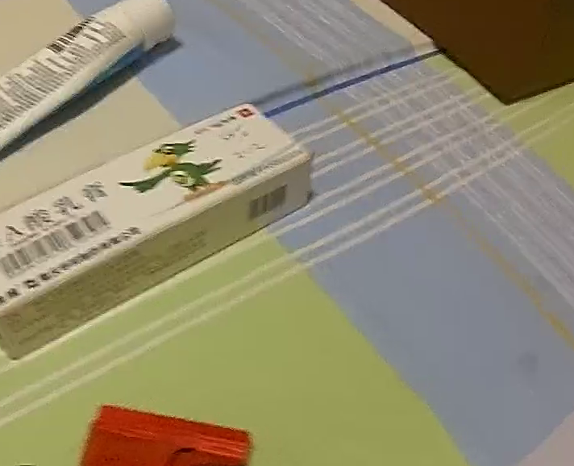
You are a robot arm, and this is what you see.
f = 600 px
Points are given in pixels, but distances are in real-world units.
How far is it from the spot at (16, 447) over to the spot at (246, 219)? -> 112 mm.
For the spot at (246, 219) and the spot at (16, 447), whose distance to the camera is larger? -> The spot at (246, 219).
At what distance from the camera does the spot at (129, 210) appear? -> 195 mm.
